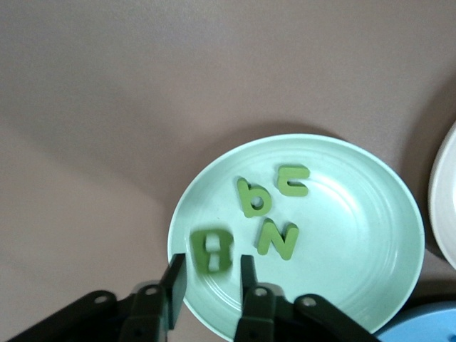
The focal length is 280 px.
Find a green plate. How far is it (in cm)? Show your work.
Pixel: (339, 235)
Edges: (168, 242), (423, 228)
Span in the image = √((423 - 168)² + (242 - 228)²) = 255 px
Actual span ≈ 18.6 cm
Depth = focal length · actual span / span in the image = 280 · 18.6 / 255 = 20.4 cm
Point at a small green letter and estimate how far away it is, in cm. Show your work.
Pixel: (269, 234)
Edges: (260, 235), (295, 243)
Span in the image = √((295 - 260)² + (243 - 235)²) = 36 px
Actual span ≈ 2.8 cm
Depth = focal length · actual span / span in the image = 280 · 2.8 / 36 = 21.8 cm
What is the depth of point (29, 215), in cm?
25.2
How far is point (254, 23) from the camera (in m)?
0.194
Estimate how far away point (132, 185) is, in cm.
23.5
